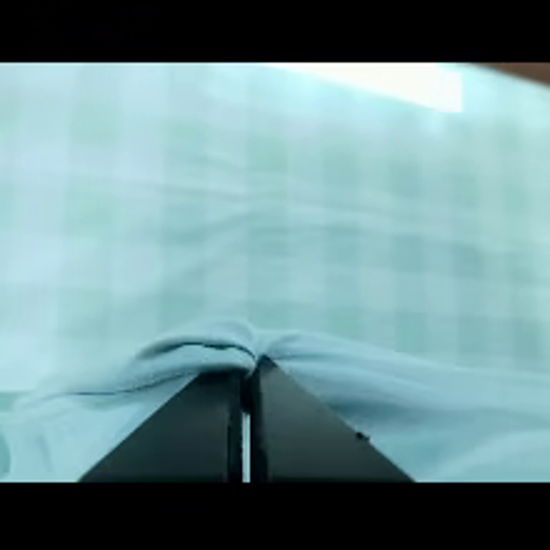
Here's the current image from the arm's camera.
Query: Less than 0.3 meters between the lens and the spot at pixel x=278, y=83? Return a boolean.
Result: False
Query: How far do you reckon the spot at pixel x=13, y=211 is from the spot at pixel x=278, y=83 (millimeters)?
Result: ~265 millimeters.
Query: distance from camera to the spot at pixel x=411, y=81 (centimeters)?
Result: ~63.0 centimeters.
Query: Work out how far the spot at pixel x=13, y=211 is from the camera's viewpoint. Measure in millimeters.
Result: ~443 millimeters.
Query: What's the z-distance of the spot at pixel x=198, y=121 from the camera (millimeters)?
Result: ~518 millimeters.
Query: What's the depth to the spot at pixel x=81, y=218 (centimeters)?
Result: ~46.3 centimeters.
